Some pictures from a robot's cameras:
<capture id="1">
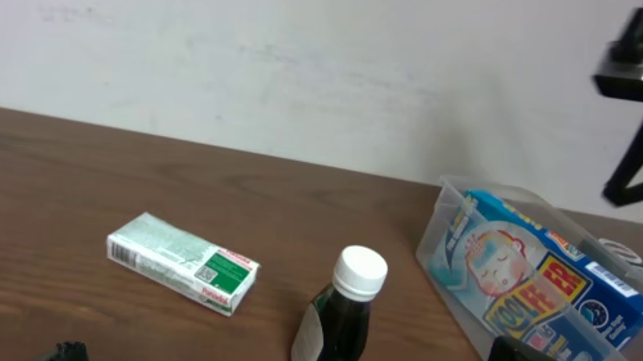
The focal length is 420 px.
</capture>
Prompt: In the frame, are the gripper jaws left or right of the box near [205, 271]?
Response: right

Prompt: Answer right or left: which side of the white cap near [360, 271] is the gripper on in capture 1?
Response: left

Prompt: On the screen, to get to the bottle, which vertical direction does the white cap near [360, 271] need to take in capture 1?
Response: down

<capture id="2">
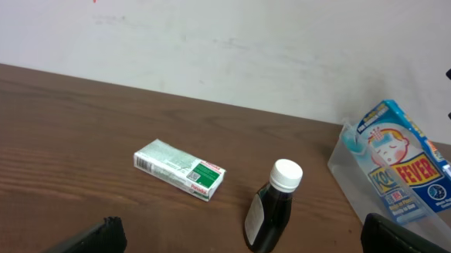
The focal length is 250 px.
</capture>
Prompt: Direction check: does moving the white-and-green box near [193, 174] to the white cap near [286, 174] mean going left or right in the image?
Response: right

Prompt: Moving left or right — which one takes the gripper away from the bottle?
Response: left

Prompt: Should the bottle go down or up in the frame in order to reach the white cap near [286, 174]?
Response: up

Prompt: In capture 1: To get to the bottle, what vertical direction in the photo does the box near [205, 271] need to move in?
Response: down

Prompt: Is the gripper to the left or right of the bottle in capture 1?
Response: left

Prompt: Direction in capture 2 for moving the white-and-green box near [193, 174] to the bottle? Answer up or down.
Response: down

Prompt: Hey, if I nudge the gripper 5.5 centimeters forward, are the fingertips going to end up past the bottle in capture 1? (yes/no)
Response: no

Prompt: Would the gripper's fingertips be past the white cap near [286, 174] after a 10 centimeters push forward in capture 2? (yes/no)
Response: no

